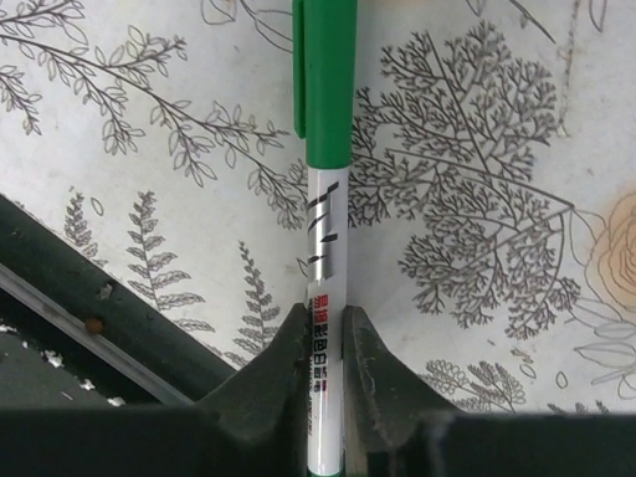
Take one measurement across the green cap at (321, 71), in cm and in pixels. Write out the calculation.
True size ~ 1.4 cm
Endpoints: (295, 71), (353, 71)
Size in the image = 353 - 295 = 58 px
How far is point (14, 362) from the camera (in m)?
0.167
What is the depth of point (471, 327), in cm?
15.1
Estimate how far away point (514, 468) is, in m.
0.032
